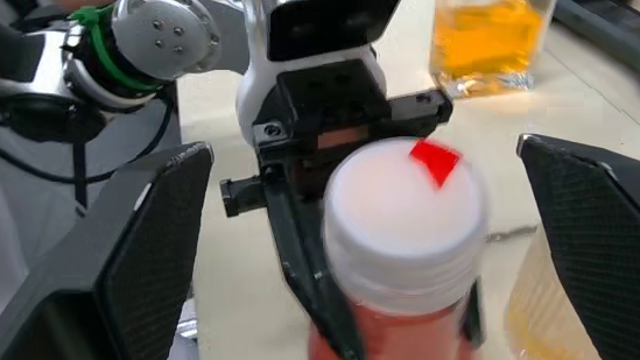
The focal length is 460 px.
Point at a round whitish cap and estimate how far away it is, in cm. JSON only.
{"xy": [405, 218], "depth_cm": 9.4}
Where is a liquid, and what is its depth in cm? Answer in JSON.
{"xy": [484, 44], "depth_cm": 40.5}
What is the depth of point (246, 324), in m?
0.279
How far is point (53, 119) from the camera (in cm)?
28.9
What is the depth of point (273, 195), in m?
0.160
